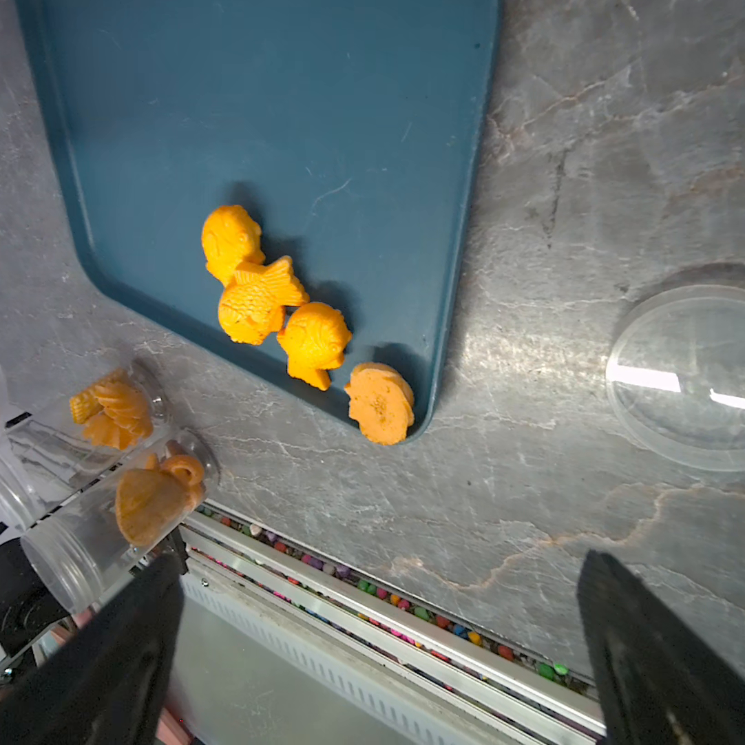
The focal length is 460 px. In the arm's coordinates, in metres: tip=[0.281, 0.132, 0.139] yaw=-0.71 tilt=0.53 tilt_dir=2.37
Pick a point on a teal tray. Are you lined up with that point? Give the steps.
Teal tray: pixel (253, 61)
Spot straight below the gripper: (537, 328)
Error right in the picture ~ -0.147 m
Error up in the picture ~ 0.098 m
Picture right, in the arm's axes = (cos(yaw), sin(yaw)) = (cos(-0.71), sin(-0.71)) = (0.758, -0.652)
Picture up, in the arm's axes = (-sin(yaw), cos(yaw)) = (0.652, 0.758)
Move = error right * picture right + error up * picture up = -0.147 * (0.758, -0.652) + 0.098 * (0.652, 0.758) = (-0.048, 0.170) m
Target = tip + move = (0.281, 0.132) + (-0.048, 0.170) = (0.233, 0.302) m
Distance to move = sqrt((-0.048)**2 + 0.170**2) = 0.177 m
Lined up (within 0.02 m)? 0.177 >= 0.02, so no
